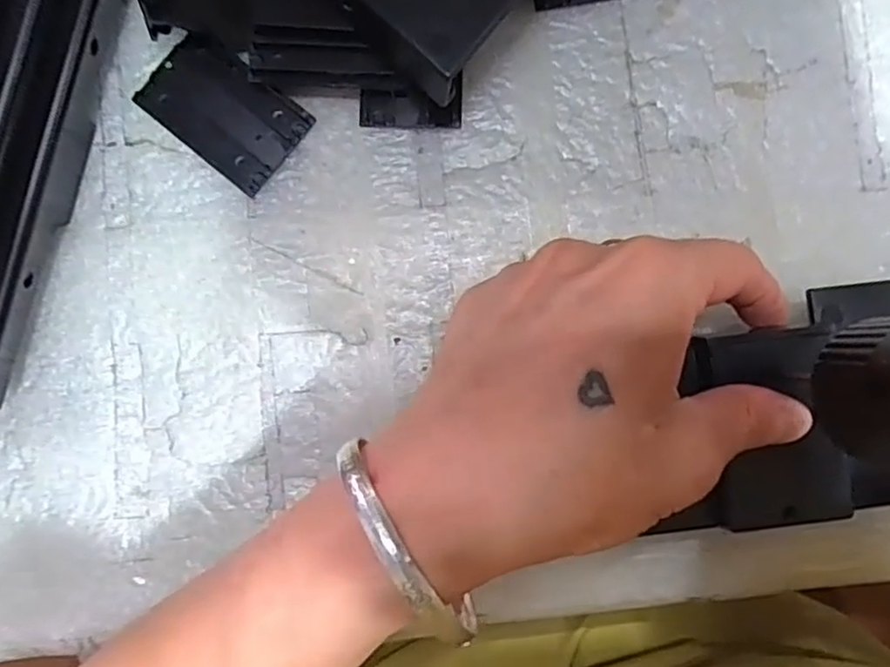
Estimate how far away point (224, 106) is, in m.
0.224
